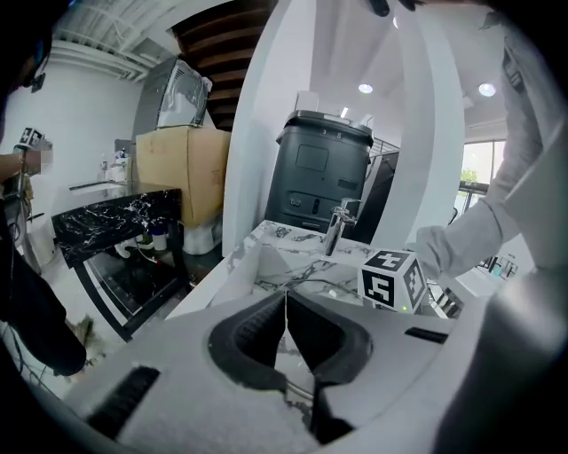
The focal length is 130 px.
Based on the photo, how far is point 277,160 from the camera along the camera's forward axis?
733 mm

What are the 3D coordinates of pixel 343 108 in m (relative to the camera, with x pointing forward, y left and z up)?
(3.447, -1.995, 3.994)

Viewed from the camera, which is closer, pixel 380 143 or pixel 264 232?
pixel 264 232

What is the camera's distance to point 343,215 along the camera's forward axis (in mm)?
279

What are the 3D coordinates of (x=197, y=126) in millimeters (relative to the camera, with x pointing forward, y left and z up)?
(390, 332, 384)

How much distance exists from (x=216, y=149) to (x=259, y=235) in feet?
1.75

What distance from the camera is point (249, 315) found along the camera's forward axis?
0.07 m

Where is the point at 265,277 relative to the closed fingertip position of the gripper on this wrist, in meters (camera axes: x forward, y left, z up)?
(0.301, 0.066, -0.110)

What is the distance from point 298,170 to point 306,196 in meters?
0.14

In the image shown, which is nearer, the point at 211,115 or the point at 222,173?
the point at 222,173

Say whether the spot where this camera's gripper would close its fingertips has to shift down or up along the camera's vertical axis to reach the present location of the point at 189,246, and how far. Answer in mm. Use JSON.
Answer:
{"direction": "down", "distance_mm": 107}

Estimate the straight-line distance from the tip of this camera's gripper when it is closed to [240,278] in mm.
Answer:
173

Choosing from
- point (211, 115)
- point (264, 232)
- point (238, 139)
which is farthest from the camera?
point (211, 115)

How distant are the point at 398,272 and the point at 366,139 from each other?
756mm

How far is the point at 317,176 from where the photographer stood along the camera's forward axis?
26.42 inches

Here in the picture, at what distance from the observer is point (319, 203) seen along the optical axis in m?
0.71

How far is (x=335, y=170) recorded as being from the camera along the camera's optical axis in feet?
2.14

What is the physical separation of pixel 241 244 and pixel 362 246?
1.257ft

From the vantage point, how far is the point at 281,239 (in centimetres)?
43.0

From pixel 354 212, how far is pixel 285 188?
0.43 meters

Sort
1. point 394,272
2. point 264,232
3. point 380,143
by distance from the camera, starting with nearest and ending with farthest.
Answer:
point 394,272 → point 264,232 → point 380,143

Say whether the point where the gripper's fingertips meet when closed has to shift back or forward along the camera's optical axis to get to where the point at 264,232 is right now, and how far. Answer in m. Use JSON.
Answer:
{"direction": "forward", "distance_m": 0.259}

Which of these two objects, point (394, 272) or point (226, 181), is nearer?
point (394, 272)

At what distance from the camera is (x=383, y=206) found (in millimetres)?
740

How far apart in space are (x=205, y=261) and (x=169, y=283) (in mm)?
356

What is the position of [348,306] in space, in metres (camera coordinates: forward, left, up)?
(0.075, -0.042, -0.052)

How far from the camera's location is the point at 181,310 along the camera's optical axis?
123 mm
